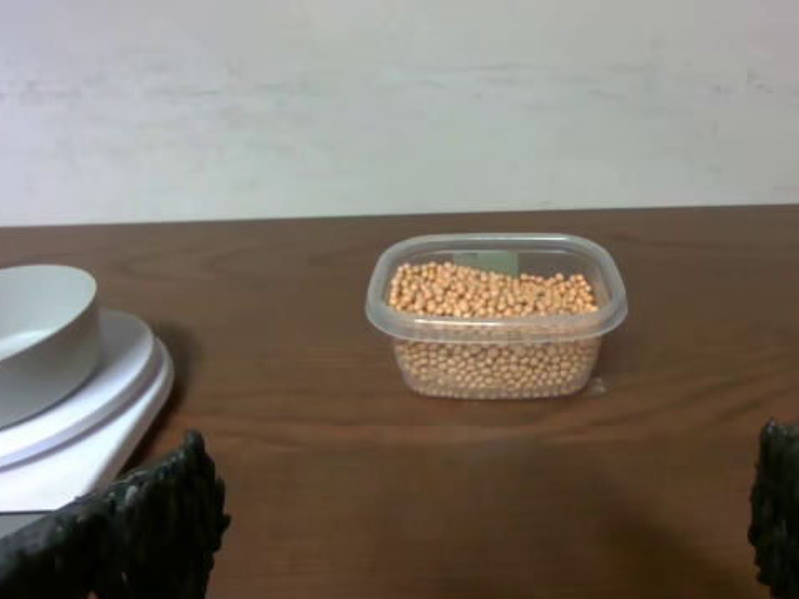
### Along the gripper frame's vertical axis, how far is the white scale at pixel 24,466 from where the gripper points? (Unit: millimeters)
Down 128 mm

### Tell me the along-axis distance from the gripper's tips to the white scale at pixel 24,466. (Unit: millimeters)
146 mm

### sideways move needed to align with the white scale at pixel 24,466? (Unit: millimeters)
Left 240 mm

